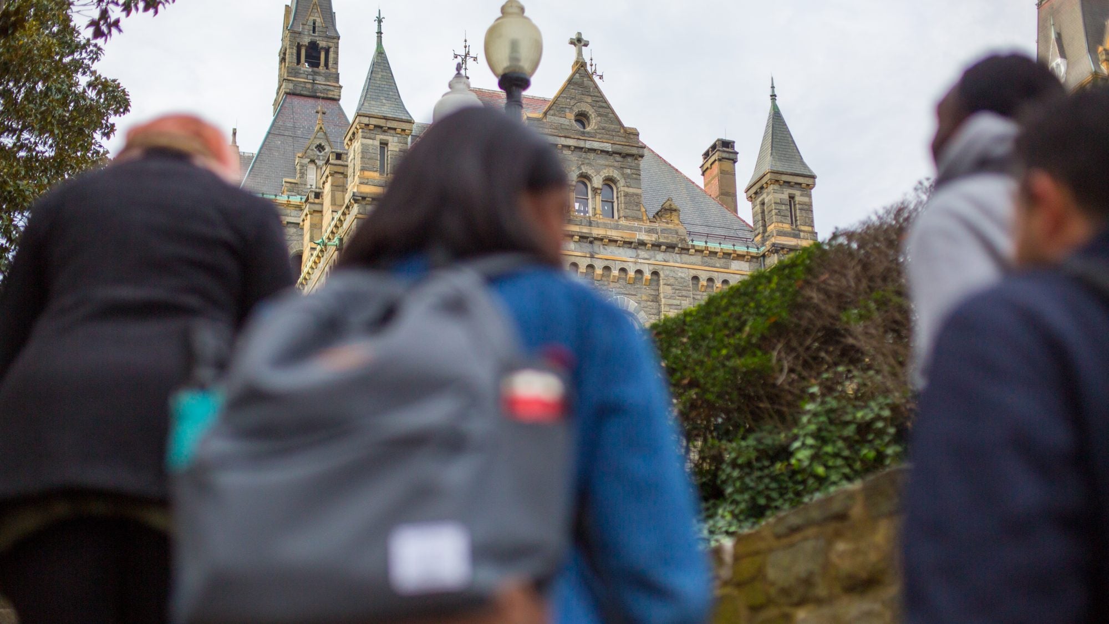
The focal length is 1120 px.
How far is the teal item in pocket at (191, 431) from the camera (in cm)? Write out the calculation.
Opposite edges: (188, 388), (182, 471)
Physical span ≈ 15.2 cm
Span in pixels = √((188 − 182)² + (471 − 388)²) = 83 px
Distance = focal length × physical span / span in pixels = 1120 × 15.2 / 83 = 205.1 cm
